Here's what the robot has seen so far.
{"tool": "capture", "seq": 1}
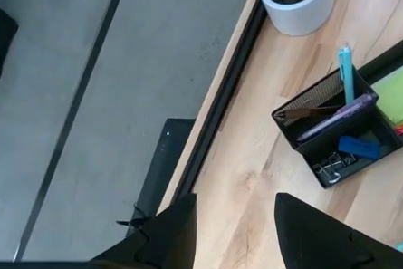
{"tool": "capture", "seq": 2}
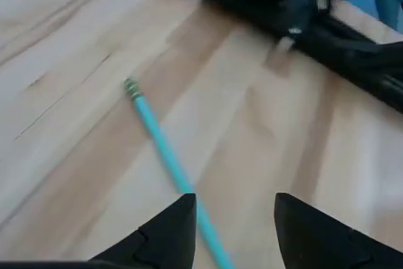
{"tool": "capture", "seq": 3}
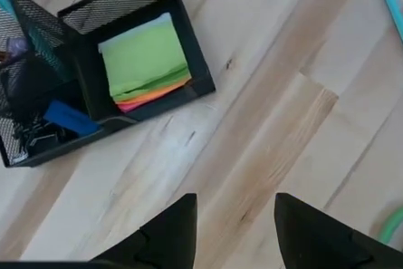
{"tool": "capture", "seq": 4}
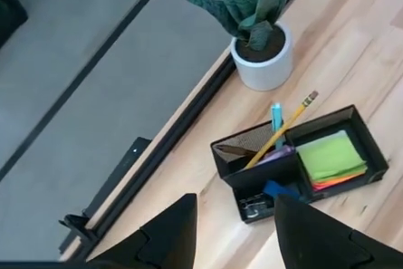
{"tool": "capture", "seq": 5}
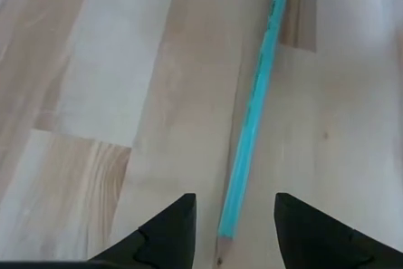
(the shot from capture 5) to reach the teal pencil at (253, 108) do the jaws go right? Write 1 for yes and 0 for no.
1
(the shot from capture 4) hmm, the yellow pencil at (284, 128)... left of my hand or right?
right
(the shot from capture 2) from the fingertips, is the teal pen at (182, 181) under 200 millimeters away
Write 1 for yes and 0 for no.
1
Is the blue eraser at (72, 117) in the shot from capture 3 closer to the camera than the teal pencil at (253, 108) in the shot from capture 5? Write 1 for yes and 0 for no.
0
